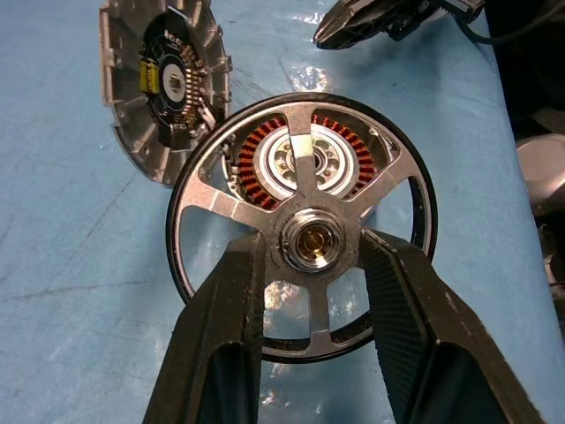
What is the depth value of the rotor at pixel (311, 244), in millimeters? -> 102
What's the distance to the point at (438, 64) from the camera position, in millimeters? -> 287
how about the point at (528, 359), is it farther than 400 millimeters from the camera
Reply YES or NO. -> NO
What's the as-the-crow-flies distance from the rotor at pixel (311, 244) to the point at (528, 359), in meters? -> 0.152
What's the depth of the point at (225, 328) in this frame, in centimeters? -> 6.5
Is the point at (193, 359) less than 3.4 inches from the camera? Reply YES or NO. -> YES
